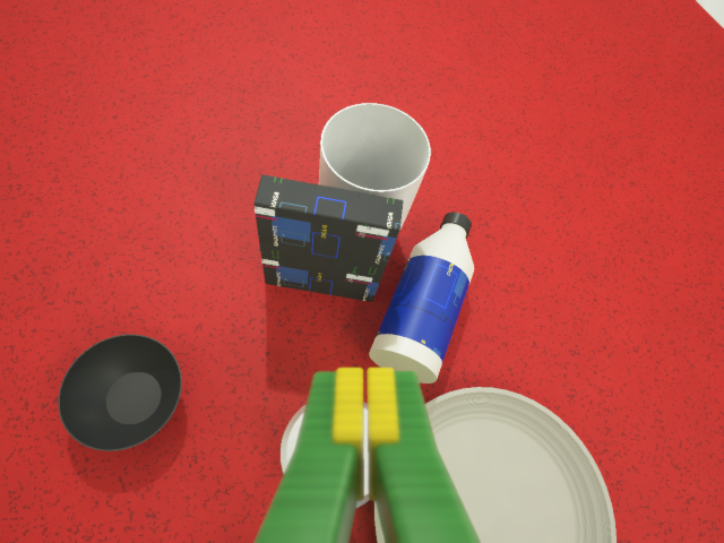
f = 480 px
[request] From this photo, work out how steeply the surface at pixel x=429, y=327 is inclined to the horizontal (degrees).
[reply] 12
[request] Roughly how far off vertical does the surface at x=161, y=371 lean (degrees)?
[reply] 42
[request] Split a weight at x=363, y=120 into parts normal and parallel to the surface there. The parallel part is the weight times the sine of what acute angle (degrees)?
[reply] 90
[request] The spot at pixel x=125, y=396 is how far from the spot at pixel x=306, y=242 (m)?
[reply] 0.207
